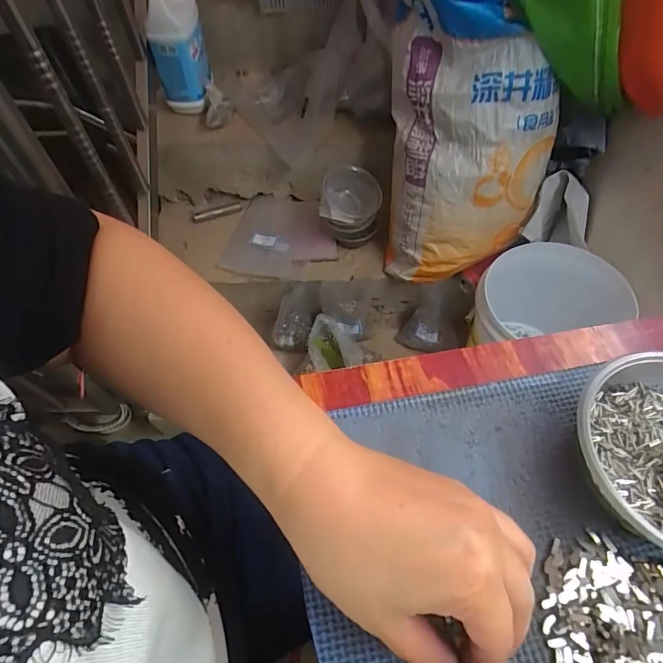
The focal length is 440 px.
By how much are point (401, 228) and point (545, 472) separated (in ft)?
2.36

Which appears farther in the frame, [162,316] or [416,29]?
[416,29]

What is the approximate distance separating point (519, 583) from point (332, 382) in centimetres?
16.9

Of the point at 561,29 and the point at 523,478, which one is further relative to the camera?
the point at 561,29

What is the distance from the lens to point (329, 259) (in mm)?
1041

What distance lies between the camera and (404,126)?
0.86 metres

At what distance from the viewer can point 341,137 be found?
3.347 feet

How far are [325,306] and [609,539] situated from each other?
2.855 feet

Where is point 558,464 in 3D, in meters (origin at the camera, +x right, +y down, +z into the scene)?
(0.142, 0.083, 0.278)

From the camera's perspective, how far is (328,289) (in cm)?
104.6

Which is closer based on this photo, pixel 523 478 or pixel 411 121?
pixel 523 478

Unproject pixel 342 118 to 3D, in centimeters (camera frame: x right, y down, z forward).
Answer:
(2.6, -49.9, 103.9)

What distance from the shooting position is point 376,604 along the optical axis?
179 mm

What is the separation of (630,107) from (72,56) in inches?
37.31

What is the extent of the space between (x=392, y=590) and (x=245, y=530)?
0.26 metres

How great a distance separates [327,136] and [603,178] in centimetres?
59.5

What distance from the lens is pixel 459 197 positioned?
0.82m

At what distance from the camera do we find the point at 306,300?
1.07 metres

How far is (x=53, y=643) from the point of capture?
0.15 metres

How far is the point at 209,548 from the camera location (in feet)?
1.32

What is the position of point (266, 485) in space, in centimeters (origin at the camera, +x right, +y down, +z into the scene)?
(-2.9, 6.8, 19.5)

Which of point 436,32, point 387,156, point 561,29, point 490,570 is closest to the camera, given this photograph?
point 490,570

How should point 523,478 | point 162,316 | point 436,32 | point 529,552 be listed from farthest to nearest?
point 436,32 > point 523,478 > point 162,316 > point 529,552
